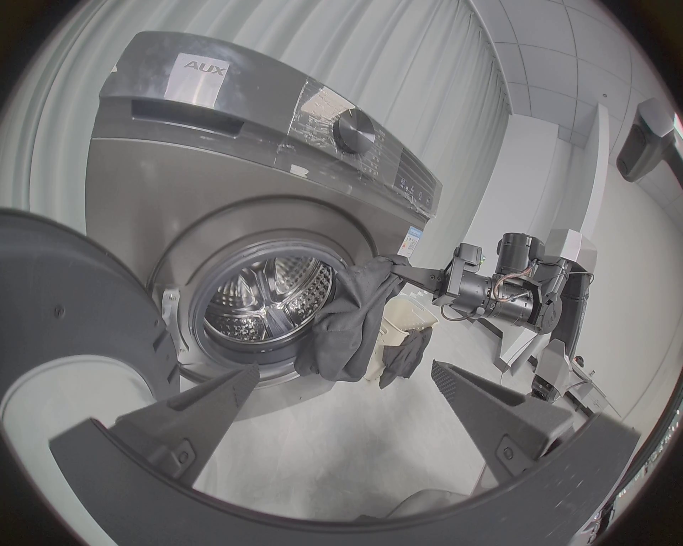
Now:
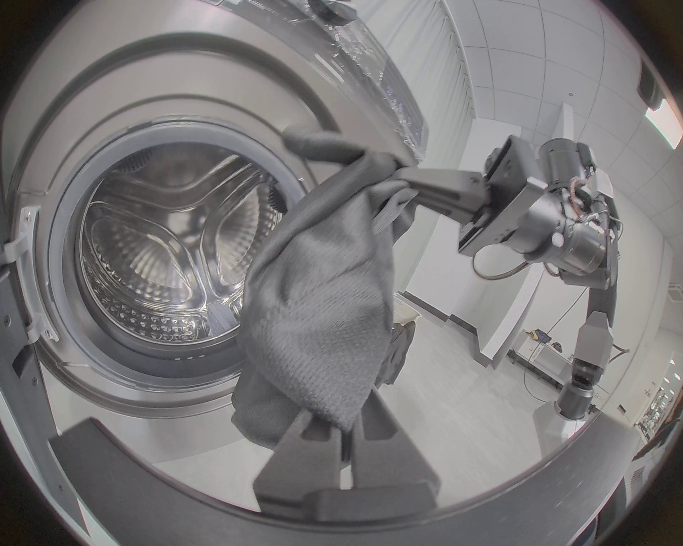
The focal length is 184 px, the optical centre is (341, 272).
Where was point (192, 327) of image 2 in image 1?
[255, 325]
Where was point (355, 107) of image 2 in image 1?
[375, 207]
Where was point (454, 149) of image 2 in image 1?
[489, 150]
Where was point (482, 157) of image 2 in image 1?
[518, 157]
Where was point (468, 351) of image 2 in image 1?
[489, 354]
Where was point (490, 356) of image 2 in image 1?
[508, 362]
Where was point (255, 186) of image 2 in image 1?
hidden
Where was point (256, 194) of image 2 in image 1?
hidden
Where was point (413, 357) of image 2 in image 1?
[432, 355]
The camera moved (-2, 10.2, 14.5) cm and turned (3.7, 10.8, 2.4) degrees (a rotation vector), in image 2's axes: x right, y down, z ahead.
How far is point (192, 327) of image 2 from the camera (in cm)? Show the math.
Match in image 1: (255, 325)
Lens distortion: too large to triangulate
Depth ≈ 39.1 cm
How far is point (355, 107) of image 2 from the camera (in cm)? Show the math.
Match in image 1: (375, 207)
Lens distortion: too large to triangulate
Depth ≈ 17.1 cm
